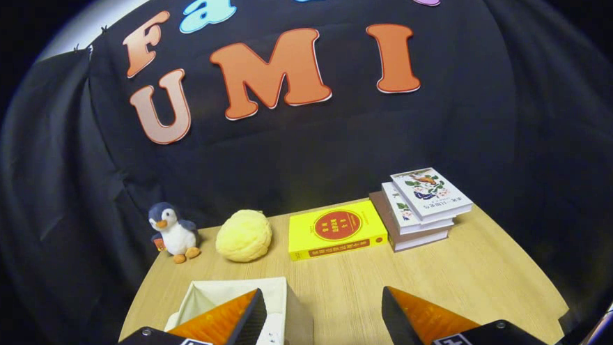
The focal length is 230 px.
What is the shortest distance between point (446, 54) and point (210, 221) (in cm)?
126.3

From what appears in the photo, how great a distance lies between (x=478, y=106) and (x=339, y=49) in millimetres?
572

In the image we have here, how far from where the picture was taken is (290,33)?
2.049ft

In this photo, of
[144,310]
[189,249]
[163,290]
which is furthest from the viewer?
[189,249]

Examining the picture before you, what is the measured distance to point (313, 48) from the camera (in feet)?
2.12

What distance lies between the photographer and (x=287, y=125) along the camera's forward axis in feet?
2.53

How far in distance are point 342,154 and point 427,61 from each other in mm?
507

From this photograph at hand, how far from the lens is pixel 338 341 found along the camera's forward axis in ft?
0.99

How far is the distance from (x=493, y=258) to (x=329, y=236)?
17.22 inches

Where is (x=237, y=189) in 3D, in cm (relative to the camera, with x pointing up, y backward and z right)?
(-7.1, -88.8, -27.9)

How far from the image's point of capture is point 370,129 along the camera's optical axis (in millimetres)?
756

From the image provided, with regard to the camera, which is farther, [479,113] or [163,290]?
[479,113]

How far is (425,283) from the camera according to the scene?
0.39m

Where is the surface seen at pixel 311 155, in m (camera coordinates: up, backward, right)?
(0.069, -0.809, 0.018)

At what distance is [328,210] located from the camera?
68.9cm

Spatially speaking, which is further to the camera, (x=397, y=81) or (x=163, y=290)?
(x=397, y=81)

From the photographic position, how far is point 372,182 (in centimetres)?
83.4

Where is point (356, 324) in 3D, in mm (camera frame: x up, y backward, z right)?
(-326, -333, 91)

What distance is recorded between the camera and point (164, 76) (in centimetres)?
69.7

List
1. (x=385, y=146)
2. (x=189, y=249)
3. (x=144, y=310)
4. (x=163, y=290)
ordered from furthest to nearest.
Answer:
(x=385, y=146) → (x=189, y=249) → (x=163, y=290) → (x=144, y=310)

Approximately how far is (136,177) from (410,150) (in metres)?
1.21

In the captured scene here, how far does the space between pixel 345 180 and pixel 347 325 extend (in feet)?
1.93
